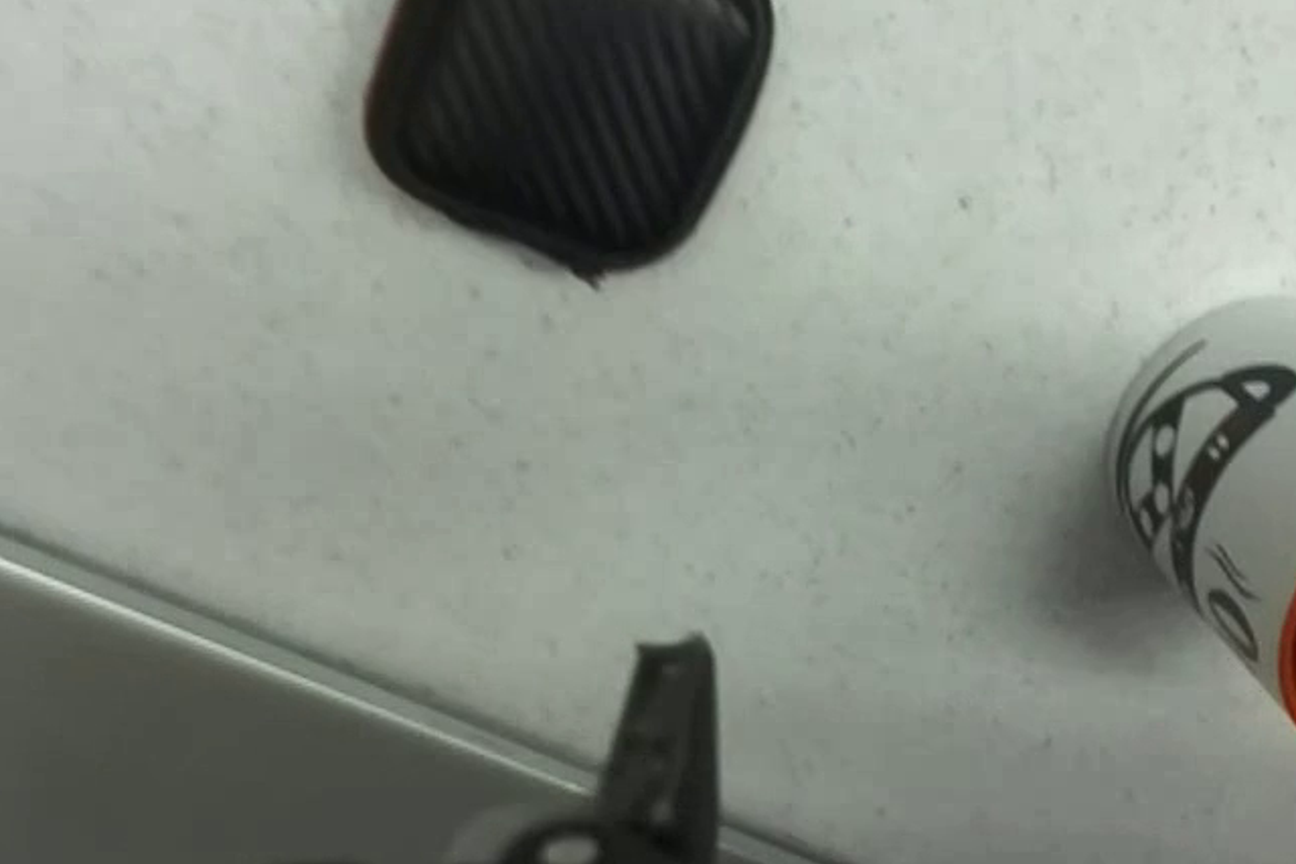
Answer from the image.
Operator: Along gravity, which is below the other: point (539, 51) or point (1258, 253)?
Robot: Point (1258, 253) is lower.
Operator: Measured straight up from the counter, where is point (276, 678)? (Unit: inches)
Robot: Its height is 0.8 inches.
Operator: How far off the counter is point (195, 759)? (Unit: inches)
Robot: Its height is 0.7 inches.
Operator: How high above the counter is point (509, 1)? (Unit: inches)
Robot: It's 1.2 inches up.
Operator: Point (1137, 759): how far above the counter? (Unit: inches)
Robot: Its height is 0.0 inches.
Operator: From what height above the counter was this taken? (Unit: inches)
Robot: It's 13.5 inches up.
